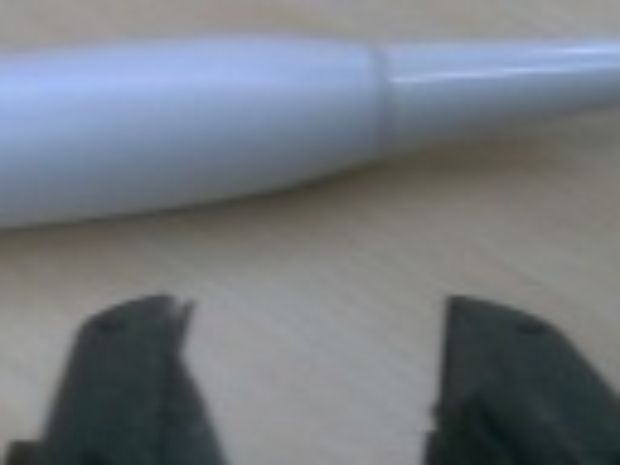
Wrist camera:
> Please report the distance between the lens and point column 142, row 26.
17.9 centimetres
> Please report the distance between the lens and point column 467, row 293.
15.4 centimetres
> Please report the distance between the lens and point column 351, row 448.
14.2 centimetres
